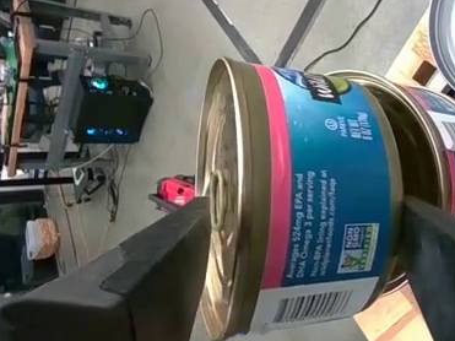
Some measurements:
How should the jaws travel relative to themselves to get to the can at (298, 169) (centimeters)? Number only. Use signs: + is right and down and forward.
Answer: [-0.3, -1.7, -0.9]
